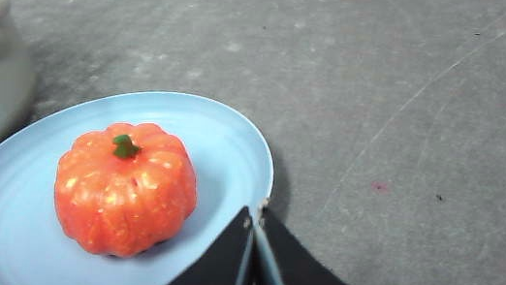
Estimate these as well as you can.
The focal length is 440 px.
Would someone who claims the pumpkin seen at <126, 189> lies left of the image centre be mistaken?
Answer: no
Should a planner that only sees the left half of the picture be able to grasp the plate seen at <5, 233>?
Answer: yes
